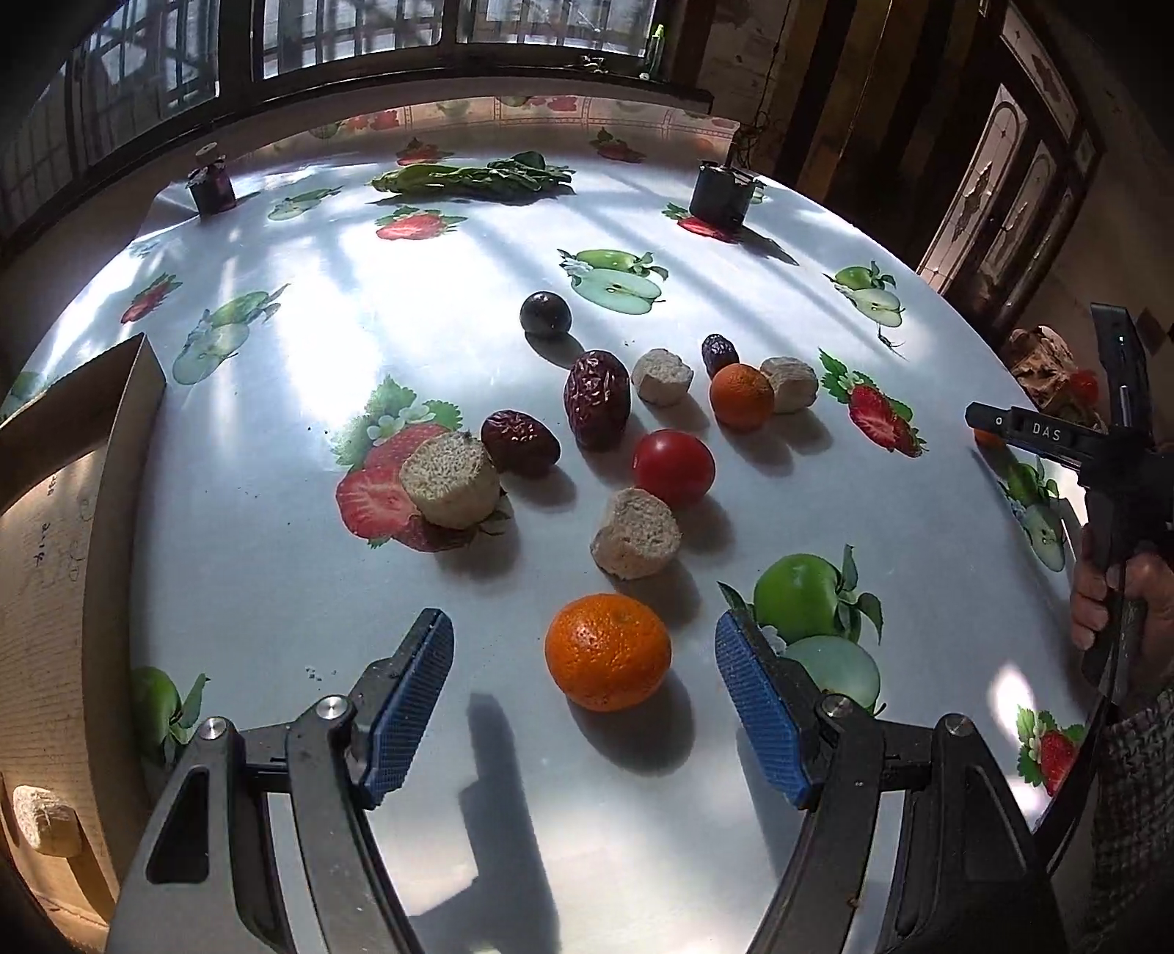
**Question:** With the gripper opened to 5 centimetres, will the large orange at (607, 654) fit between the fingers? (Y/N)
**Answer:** Y

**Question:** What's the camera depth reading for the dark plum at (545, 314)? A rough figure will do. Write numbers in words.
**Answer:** Twenty-one centimetres

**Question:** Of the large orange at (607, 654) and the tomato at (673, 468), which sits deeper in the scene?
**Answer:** The tomato

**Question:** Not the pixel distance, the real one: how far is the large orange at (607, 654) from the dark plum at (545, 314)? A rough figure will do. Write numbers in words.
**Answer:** Seventeen centimetres

